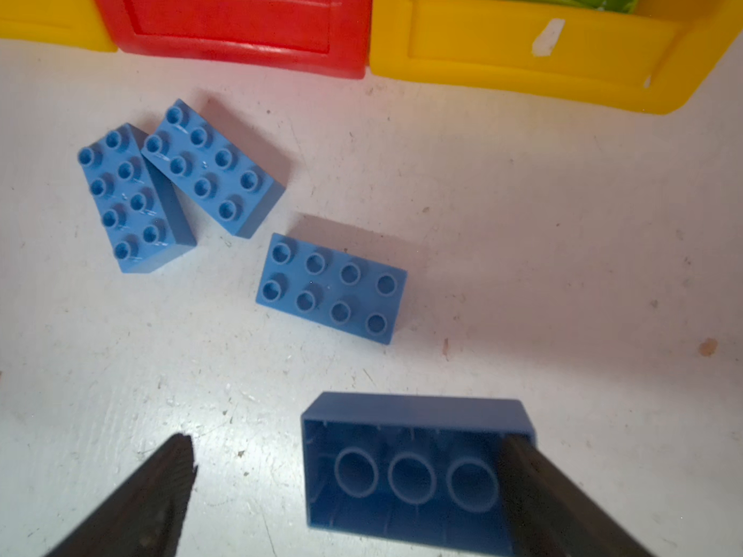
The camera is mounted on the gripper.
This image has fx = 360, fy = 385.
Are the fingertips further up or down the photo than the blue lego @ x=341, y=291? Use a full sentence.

In the photo, the fingertips appear further down.

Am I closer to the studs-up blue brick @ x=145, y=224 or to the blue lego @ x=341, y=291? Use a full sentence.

Relative to the fingertips, the closer of the studs-up blue brick @ x=145, y=224 and the blue lego @ x=341, y=291 is the blue lego.

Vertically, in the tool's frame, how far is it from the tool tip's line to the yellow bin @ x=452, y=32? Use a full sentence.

The tool-frame vertical offset from the gripper line to the yellow bin @ x=452, y=32 comes out to 9.6 centimeters up.

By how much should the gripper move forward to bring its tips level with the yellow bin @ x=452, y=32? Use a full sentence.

The approach-axis offset between the TCP and the yellow bin @ x=452, y=32 is 10.0 centimeters.

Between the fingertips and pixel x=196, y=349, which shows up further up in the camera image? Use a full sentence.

In the camera image, pixel x=196, y=349 appears further up.

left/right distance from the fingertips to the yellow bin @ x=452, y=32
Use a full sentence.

The off-center distance of the yellow bin @ x=452, y=32 from the gripper centerline is 4.1 centimeters to the right.

